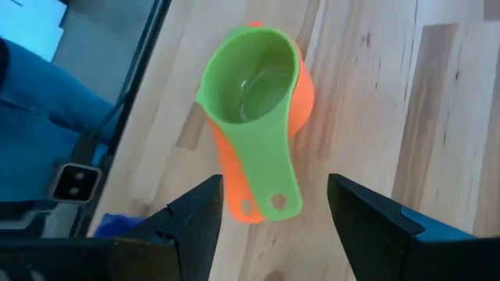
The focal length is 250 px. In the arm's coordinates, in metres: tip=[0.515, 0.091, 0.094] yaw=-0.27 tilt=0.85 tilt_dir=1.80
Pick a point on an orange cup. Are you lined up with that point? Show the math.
Orange cup: at (302, 94)
Spot straight below the gripper: (329, 206)
Error right in the picture ≈ -0.003 m
Error up in the picture ≈ 0.074 m
Picture right, in the arm's axes = (cos(yaw), sin(yaw)) = (cos(-0.27), sin(-0.27)) = (0.964, -0.267)
Picture up, in the arm's axes = (-sin(yaw), cos(yaw)) = (0.267, 0.964)
Move = error right · picture right + error up · picture up = -0.003 · (0.964, -0.267) + 0.074 · (0.267, 0.964) = (0.017, 0.072) m
Goal = tip + move = (0.515, 0.091) + (0.017, 0.072) = (0.532, 0.163) m
Distance to move = √(0.017² + 0.072²) = 0.074 m
Lined up (within 0.02 m)? 0.074 ≥ 0.02, so no
